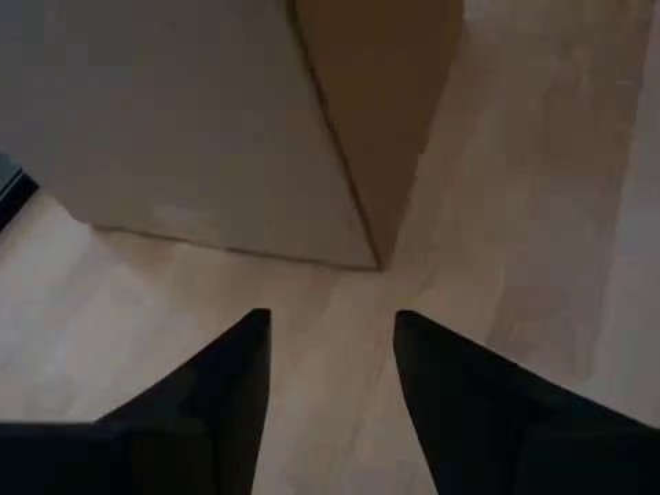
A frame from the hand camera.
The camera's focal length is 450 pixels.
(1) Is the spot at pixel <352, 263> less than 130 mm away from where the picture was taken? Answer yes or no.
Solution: no
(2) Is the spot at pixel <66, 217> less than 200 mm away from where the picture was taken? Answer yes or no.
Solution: no
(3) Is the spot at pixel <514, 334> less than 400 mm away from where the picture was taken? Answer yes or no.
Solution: yes
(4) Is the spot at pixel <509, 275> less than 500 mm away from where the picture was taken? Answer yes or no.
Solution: yes
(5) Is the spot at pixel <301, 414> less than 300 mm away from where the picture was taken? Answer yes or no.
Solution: yes
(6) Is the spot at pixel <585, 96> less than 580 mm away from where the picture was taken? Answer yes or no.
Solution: yes
